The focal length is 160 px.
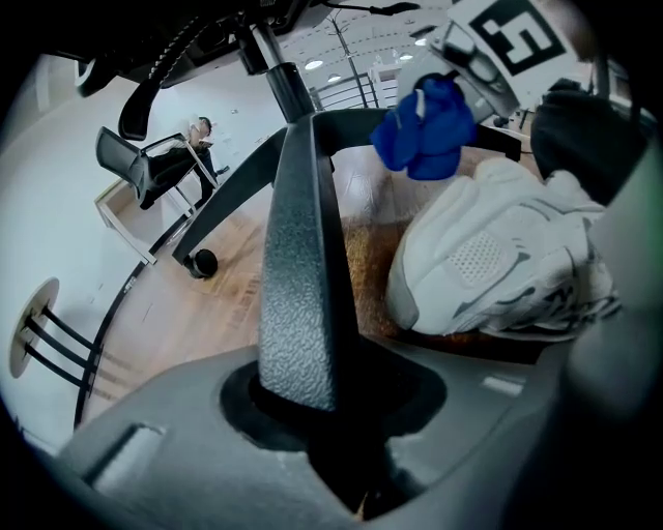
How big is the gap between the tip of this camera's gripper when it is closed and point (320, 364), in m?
0.05

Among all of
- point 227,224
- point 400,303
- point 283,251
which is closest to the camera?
point 400,303

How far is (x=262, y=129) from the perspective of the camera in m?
2.49

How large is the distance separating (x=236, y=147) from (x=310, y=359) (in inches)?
139.00

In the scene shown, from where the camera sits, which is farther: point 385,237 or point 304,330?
point 385,237

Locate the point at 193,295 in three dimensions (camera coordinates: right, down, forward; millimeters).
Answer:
(-318, 75, 289)

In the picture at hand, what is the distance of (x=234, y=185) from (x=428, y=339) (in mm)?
300

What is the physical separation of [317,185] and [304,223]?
0.110 ft

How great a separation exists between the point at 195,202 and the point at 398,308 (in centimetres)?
278.5

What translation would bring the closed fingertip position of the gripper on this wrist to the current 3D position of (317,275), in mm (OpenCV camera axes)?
(-16, -46, -26)

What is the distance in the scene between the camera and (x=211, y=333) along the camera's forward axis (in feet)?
0.65

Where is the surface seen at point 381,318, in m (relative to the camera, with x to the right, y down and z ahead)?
(0.047, 0.053, 0.141)

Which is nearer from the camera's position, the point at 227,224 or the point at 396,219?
the point at 396,219

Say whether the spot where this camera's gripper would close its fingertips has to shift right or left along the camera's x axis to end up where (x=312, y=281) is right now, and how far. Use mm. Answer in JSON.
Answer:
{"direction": "left", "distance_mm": 18}

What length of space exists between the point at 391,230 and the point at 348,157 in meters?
0.49

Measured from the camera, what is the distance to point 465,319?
0.165 feet

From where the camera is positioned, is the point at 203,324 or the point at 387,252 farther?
the point at 203,324

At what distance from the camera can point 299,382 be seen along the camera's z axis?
64 millimetres

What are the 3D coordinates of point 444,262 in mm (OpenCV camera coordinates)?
(40, 0, 49)

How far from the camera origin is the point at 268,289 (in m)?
0.09

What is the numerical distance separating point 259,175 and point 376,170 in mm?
305

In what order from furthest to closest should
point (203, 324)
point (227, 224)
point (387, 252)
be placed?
point (227, 224) > point (203, 324) > point (387, 252)

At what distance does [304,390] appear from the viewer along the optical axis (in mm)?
61

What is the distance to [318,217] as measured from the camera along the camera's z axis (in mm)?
98

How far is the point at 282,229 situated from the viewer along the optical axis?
0.323 ft

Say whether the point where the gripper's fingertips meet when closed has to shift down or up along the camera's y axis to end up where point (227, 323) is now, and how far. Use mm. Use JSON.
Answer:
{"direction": "down", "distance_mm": 37}

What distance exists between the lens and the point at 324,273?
3.31 inches
